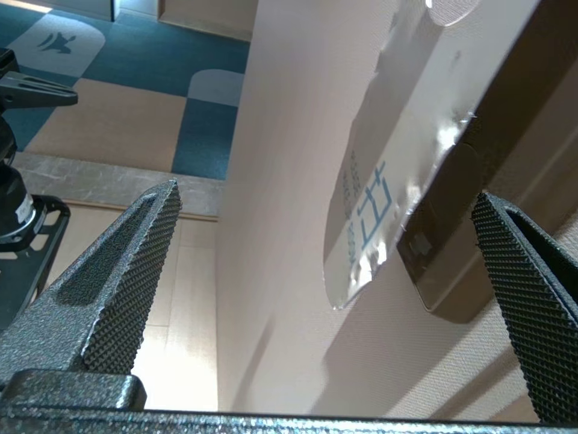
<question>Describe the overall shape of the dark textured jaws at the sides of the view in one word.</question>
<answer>Triangular</answer>
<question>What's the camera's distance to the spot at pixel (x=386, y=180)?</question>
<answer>0.134 metres</answer>
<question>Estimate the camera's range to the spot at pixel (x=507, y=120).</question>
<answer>0.142 metres</answer>
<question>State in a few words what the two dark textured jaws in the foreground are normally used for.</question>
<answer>Gripping and holding objects</answer>
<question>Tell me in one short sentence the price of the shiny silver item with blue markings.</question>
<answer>I can't tell its price from the photo.</answer>
